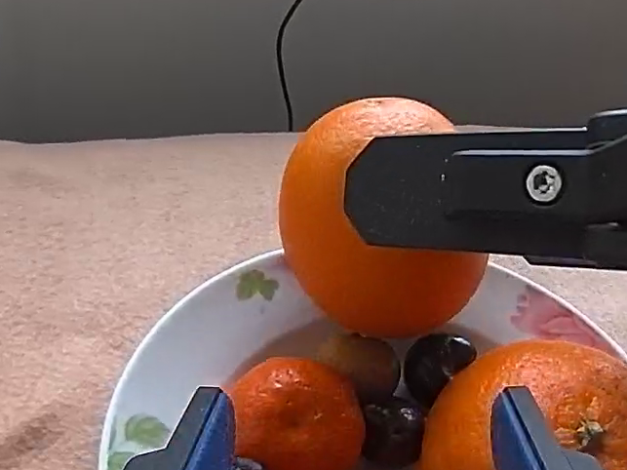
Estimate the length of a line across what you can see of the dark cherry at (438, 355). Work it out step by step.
Physical size ≈ 2.5 cm
Edges: (407, 389), (458, 335)
Size in the image = √((458 - 407)² + (389 - 335)²) = 74 px
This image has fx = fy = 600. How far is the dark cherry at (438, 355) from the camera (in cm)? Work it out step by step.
Distance from the camera = focal length · physical size / size in the image = 600 · 2.5 / 74 = 20.3 cm
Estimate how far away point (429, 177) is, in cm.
9.4
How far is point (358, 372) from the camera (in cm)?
18.5
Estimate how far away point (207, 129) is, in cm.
44.9
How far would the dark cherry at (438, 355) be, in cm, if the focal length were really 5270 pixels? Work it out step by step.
Distance from the camera = focal length · physical size / size in the image = 5270 · 2.5 / 74 = 178.0 cm
